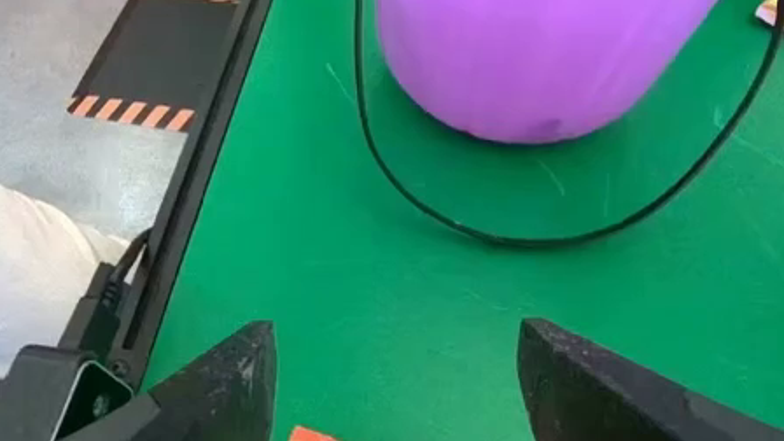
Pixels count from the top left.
With pixel columns counted from the left edge, is the purple bucket at pixel <536, 32>'s column minus the centre column negative or positive?
A. positive B. negative
A
Would the purple bucket at pixel <536, 32> be left of centre in a horizontally flipped copy of this image?
A. yes B. no
A
